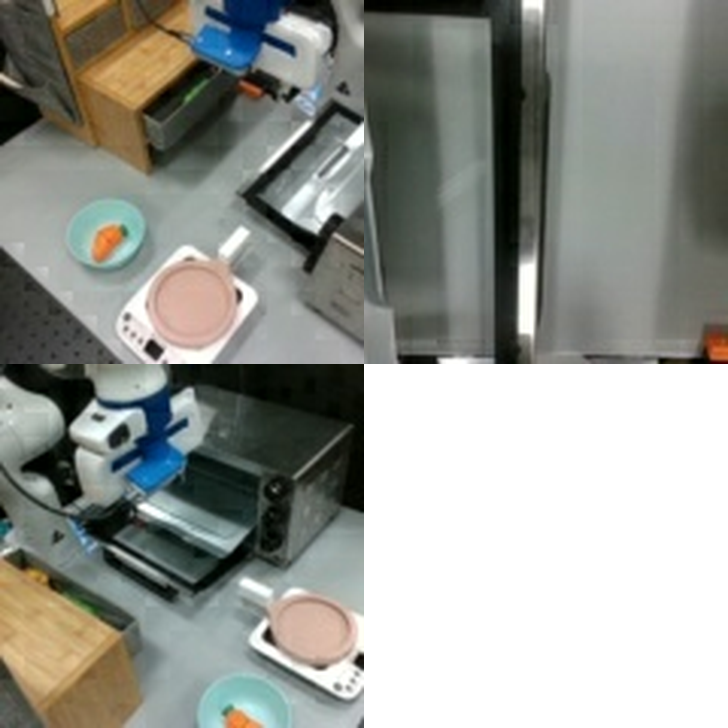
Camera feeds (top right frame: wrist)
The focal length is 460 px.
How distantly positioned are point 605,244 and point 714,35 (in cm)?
16.2

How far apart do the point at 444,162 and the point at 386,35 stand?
82mm

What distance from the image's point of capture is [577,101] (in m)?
0.310

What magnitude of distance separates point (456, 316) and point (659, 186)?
174 millimetres

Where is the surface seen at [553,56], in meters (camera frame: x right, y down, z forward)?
(-0.005, -0.091, 0.299)

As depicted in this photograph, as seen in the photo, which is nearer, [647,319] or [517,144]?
[517,144]

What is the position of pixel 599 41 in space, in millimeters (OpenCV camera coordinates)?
(24, -99, 296)

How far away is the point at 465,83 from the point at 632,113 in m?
0.112

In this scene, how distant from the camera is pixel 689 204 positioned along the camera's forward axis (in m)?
0.338

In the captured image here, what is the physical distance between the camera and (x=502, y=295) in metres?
0.307

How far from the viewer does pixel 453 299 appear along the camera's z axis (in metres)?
0.329

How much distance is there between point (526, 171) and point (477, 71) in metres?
0.068

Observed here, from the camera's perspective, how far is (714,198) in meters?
0.337

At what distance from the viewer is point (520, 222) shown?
0.290 metres

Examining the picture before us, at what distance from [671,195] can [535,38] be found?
0.154 meters

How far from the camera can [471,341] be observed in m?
0.338

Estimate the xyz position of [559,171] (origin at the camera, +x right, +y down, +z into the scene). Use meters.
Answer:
(-0.001, -0.018, 0.327)

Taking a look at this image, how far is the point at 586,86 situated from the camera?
0.306 m

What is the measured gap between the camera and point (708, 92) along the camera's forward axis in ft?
1.012

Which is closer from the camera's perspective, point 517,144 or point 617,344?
point 517,144
